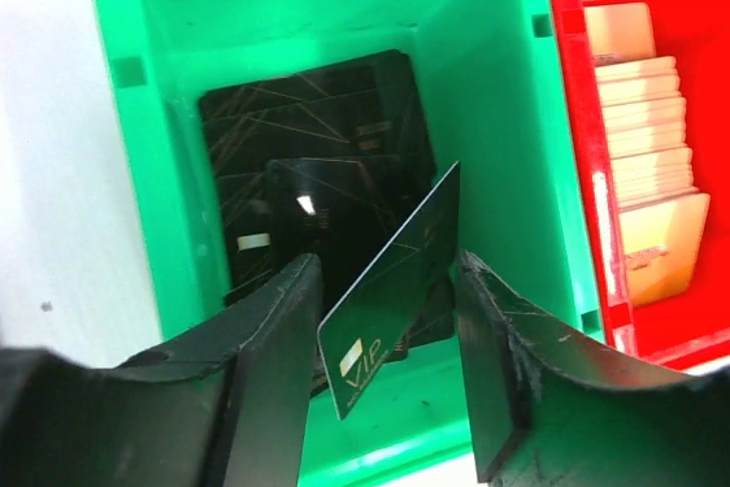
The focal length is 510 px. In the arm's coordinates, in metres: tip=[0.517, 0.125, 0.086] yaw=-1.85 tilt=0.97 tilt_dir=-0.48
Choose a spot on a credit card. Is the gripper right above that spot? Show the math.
Credit card: at (378, 70)
Going straight down, the gripper lands at: (352, 258)
Error right in the image ≈ 0.010 m
Error up in the image ≈ 0.075 m
Image right, in the arm's axes = (cos(yaw), sin(yaw)) = (cos(-1.85), sin(-1.85)) = (-0.276, -0.961)
Image up, in the arm's axes = (-sin(yaw), cos(yaw)) = (0.961, -0.276)
Move = error right · image right + error up · image up = 0.010 · (-0.276, -0.961) + 0.075 · (0.961, -0.276) = (0.069, -0.030) m
Goal = tip + move = (0.517, 0.125) + (0.069, -0.030) = (0.586, 0.095) m
Length of the move = √(0.069² + (-0.030)²) = 0.075 m
Lined up (within 0.02 m)? 0.075 ≥ 0.02, so no
